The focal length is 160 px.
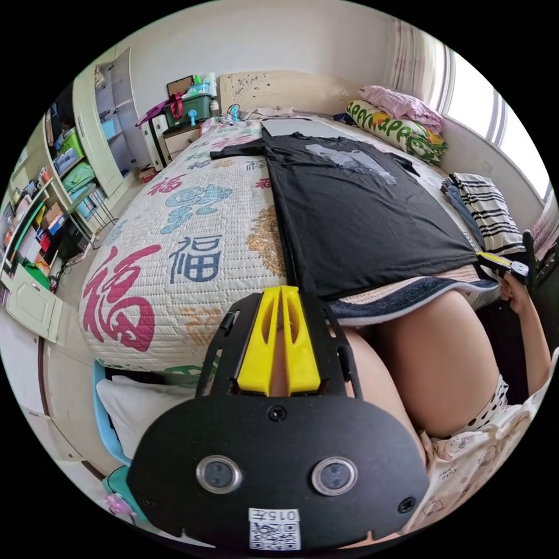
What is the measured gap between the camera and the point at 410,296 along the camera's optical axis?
194mm

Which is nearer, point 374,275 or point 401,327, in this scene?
point 401,327

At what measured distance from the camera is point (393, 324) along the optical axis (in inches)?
9.47

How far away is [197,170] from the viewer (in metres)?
0.54

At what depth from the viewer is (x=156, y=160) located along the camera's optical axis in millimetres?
1710

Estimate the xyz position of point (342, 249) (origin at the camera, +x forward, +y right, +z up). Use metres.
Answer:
(0.304, 0.119, 0.070)

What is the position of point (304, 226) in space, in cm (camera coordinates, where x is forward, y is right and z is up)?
(33.1, 4.8, 12.3)

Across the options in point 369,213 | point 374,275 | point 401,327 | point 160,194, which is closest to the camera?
point 401,327

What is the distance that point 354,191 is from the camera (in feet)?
1.34

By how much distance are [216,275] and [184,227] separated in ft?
0.62

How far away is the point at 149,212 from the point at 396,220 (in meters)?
0.74

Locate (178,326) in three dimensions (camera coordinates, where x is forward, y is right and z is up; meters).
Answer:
(0.262, -0.190, -0.076)

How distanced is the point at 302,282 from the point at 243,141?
3.403 ft

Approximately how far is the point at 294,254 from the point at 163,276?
258 millimetres

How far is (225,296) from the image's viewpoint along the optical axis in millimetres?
271

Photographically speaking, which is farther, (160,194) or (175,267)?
(160,194)

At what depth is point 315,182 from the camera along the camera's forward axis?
0.43m

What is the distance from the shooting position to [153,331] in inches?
9.96

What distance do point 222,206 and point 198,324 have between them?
0.31 meters

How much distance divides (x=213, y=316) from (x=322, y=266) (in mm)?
211

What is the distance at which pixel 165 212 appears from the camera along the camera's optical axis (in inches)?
15.30

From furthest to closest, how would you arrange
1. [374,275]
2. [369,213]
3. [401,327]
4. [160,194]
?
[160,194]
[369,213]
[374,275]
[401,327]

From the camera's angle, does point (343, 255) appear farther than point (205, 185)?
No
